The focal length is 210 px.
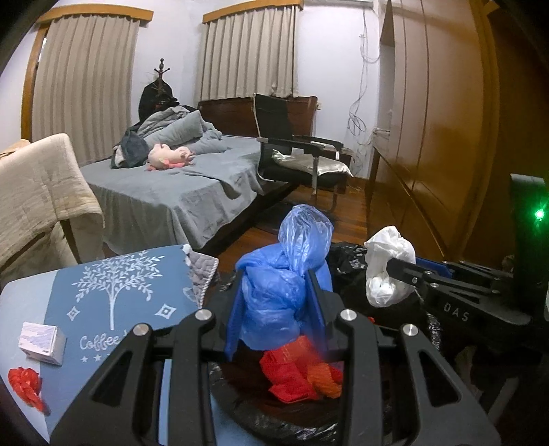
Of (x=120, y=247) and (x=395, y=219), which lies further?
(x=120, y=247)

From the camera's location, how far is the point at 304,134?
2340 mm

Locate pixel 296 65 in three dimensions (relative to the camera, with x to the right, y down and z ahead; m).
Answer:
(0.252, -1.967, 2.050)

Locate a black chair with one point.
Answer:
(298, 154)

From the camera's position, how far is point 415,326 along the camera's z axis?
0.204 feet

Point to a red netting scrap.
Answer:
(26, 385)

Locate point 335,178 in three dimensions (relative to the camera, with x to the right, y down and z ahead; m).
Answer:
(0.352, -0.278, 1.211)

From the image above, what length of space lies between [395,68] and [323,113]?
1.467 m

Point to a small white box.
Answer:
(43, 343)

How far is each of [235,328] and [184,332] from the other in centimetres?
2.3

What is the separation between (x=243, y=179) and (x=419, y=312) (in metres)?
1.130

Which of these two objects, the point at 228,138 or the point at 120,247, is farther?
the point at 228,138

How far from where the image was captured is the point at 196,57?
233.7 centimetres

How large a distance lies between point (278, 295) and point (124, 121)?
312.2 centimetres

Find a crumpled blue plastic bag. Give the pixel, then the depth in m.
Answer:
(287,274), 0.110 m

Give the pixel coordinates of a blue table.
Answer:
[30,295]

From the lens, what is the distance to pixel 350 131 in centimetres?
222.9

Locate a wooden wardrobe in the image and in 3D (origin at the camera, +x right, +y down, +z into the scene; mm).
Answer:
(439, 119), at (421, -273, 373)

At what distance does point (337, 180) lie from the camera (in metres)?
1.223

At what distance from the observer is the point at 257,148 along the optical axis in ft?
5.891

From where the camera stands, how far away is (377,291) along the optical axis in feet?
0.557

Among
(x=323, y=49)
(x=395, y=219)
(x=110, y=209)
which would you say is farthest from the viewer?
(x=323, y=49)

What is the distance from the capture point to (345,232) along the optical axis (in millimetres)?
1525
